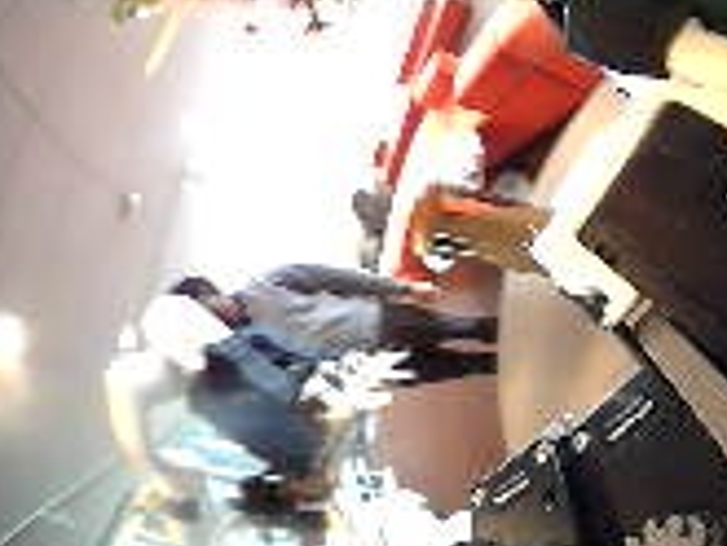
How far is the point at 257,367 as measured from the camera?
347mm

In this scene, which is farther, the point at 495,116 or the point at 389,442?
the point at 389,442

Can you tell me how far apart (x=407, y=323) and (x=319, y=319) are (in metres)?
0.34

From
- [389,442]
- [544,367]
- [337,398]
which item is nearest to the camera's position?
[337,398]

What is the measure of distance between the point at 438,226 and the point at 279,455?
31.3 cm

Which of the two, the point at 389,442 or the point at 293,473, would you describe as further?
the point at 389,442

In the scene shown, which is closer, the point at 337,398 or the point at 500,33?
the point at 337,398

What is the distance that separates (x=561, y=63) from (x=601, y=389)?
4.617 ft

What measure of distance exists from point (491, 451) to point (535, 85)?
85.50 inches

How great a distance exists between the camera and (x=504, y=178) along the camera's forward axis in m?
2.17

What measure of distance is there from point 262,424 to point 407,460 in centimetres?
357.5

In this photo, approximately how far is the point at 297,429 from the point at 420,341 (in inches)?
42.52

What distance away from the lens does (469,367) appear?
4.972ft

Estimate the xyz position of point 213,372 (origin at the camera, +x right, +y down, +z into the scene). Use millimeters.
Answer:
(-156, 103, 339)

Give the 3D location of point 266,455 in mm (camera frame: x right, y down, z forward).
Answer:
(-104, 183, 322)

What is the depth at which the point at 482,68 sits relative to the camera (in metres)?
1.31

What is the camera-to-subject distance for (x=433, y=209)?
404 mm

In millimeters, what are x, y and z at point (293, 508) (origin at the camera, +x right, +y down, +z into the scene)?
(-81, 235, 305)

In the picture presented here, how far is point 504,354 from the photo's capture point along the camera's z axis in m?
0.66

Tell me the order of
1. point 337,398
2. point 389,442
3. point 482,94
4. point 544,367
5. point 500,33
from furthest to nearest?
point 389,442 → point 482,94 → point 500,33 → point 544,367 → point 337,398

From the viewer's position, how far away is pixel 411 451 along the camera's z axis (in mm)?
3266

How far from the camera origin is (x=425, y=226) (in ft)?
1.39

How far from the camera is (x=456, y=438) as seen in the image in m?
2.39
